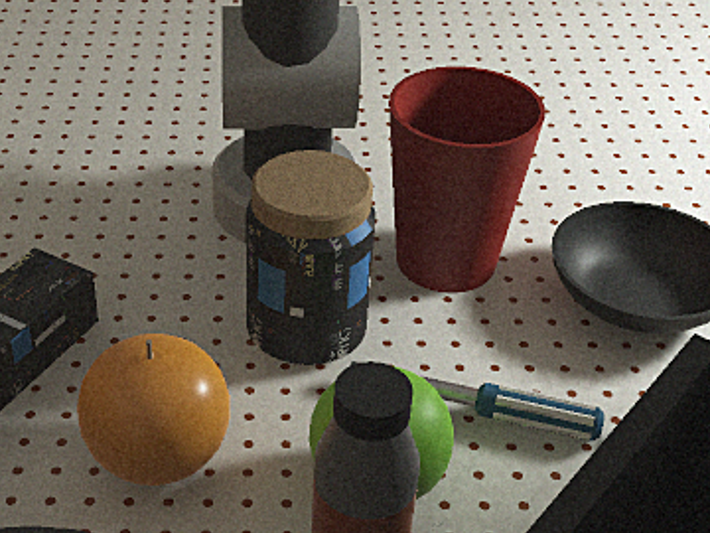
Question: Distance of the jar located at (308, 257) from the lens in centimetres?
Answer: 58.1 centimetres

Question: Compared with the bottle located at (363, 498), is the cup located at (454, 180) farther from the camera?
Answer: yes

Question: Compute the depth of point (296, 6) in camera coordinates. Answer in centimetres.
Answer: 61.7 centimetres

